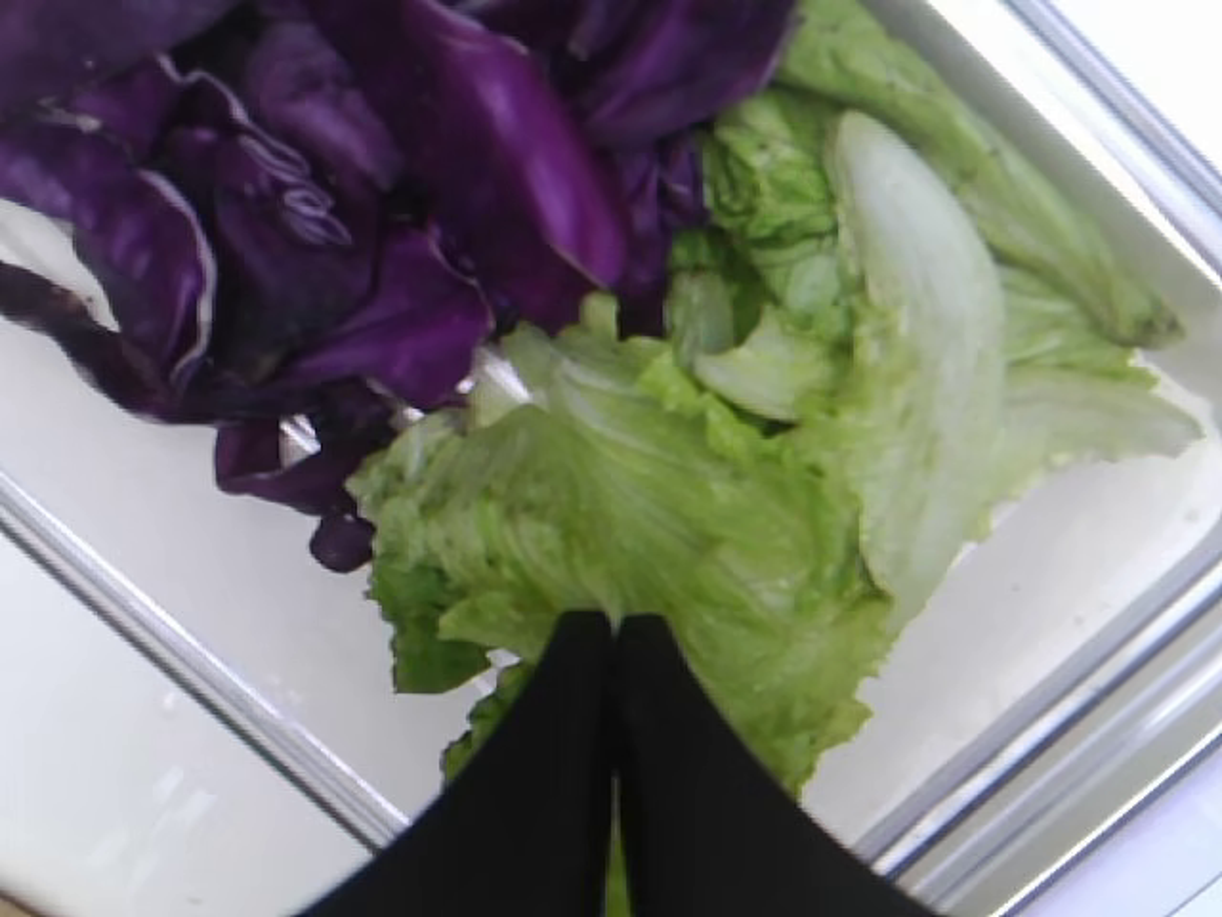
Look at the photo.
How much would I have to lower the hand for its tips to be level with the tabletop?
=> 5.0cm
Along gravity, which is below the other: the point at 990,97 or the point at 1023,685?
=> the point at 1023,685
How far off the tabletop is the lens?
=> 16.6cm
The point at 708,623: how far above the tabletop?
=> 4.5cm
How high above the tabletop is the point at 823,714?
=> 4.2cm
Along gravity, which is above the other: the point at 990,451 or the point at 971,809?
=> the point at 990,451
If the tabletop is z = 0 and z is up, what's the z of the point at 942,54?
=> 2.8cm
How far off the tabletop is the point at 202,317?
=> 2.8cm
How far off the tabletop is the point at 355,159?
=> 2.4cm
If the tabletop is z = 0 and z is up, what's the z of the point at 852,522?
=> 3.6cm
